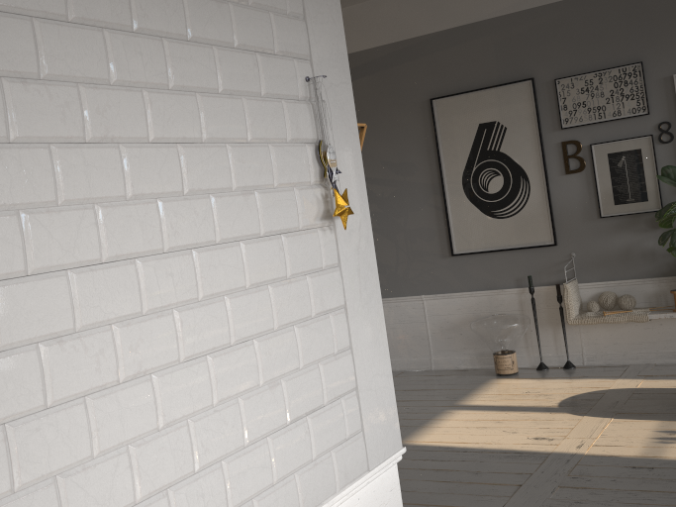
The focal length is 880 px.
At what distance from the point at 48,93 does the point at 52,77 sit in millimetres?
39

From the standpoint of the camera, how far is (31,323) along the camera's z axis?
4.99ft

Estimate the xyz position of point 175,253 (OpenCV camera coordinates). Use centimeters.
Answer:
(-36, 0, 190)

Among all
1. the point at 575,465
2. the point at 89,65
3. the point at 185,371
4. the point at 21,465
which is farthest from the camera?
the point at 575,465

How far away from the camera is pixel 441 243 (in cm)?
696

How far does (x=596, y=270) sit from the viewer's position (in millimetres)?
6436

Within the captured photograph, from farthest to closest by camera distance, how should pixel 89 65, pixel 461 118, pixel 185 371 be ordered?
pixel 461 118 → pixel 185 371 → pixel 89 65

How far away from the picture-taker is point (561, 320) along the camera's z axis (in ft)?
21.3

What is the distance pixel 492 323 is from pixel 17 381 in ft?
17.0

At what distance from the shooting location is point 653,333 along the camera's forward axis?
20.7ft

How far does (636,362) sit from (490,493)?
271cm

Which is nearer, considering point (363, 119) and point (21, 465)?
point (21, 465)

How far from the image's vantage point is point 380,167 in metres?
7.14

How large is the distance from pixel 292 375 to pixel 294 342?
9cm

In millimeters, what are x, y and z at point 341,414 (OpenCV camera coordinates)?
(9, 446, 2458)

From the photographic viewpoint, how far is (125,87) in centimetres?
180

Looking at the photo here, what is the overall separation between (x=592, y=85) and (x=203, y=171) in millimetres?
4867

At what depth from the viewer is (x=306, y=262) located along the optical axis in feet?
7.77

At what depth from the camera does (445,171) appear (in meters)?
6.86

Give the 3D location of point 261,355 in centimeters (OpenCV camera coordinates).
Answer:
(-19, 25, 214)

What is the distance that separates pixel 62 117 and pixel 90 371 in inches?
19.2

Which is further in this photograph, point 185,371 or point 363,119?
point 363,119

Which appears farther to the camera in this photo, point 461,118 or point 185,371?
point 461,118
